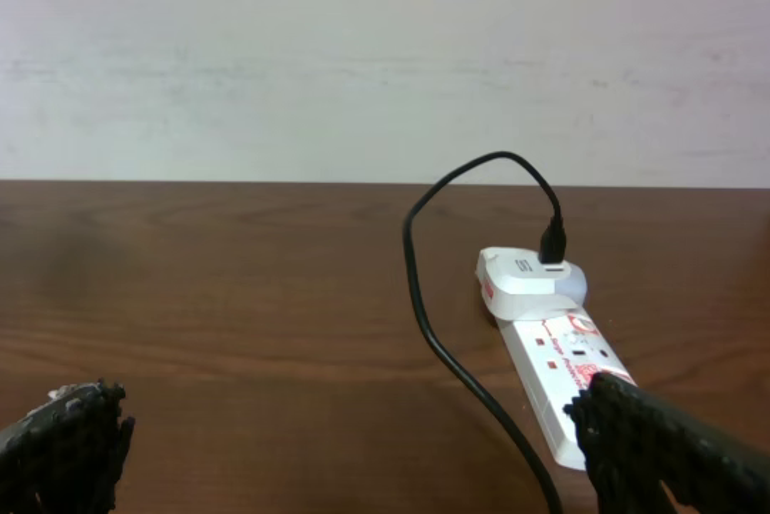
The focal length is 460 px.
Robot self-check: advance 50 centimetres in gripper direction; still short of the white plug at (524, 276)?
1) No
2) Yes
1) No
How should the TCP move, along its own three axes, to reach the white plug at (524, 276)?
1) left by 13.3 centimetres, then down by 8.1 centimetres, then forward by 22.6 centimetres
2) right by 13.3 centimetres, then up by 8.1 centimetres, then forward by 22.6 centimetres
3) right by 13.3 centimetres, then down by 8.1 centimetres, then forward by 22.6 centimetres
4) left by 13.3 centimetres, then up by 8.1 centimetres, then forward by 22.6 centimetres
3) right by 13.3 centimetres, then down by 8.1 centimetres, then forward by 22.6 centimetres
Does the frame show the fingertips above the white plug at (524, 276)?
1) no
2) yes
1) no
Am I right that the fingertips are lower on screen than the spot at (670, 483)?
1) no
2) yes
1) no
